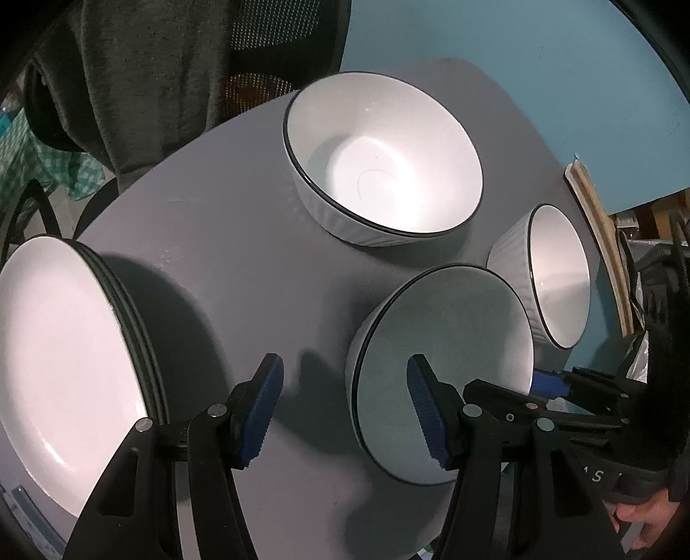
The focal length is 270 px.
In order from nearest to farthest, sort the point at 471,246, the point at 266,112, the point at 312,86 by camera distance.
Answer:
1. the point at 312,86
2. the point at 266,112
3. the point at 471,246

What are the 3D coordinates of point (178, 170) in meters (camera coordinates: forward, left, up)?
(0.138, 0.110, 0.080)

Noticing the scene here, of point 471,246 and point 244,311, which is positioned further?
point 471,246

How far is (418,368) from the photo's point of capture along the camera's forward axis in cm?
10.1

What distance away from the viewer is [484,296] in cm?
13.7

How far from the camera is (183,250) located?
0.442ft

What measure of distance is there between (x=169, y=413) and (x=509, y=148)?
39.8 centimetres

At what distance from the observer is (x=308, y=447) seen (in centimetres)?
13.9

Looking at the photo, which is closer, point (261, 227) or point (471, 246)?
point (261, 227)

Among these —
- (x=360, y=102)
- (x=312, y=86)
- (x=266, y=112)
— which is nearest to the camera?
(x=312, y=86)

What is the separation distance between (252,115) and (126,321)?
16.2cm

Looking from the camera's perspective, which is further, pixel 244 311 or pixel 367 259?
pixel 367 259

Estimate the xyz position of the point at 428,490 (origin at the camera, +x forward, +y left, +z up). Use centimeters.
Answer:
(15.5, -6.5, -15.4)

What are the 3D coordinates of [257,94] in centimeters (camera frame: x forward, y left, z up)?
(25.3, 11.0, 24.8)

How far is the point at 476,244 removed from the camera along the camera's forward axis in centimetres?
19.4

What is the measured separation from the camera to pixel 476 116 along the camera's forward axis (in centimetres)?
22.4

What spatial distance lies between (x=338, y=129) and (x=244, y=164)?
66mm

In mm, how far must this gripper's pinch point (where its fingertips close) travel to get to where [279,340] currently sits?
40

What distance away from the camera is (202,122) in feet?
0.83

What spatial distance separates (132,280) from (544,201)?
40.0 cm

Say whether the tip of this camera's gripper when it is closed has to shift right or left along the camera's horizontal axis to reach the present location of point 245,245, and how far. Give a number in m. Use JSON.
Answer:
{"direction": "left", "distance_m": 0.058}

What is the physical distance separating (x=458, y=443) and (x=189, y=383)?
0.14m

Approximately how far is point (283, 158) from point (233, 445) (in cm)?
16.5

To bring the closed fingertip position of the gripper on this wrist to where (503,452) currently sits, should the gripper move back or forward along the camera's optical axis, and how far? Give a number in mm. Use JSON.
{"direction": "back", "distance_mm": 73}

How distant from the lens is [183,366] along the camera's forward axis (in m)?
0.13

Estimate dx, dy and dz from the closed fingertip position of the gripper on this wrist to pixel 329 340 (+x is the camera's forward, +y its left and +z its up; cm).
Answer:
(2.2, 0.8, 0.6)

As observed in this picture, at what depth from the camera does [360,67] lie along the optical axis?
191 mm
